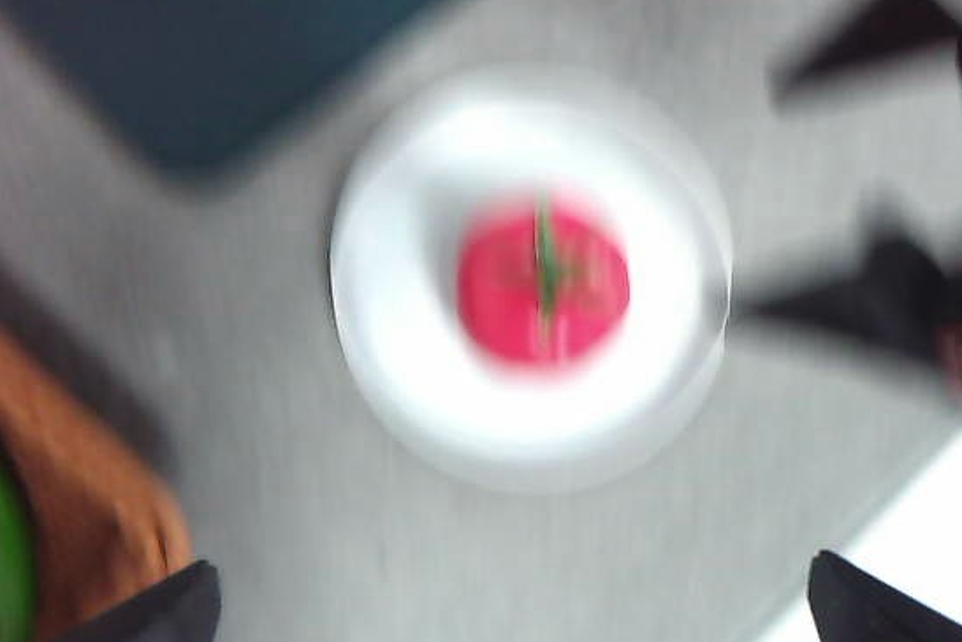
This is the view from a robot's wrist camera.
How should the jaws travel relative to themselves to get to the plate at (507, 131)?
Left by 0.006 m, up by 0.052 m, forward by 0.293 m.
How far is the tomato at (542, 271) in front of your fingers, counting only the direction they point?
0.241 m.
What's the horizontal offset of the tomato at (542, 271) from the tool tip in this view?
Right by 0.010 m.
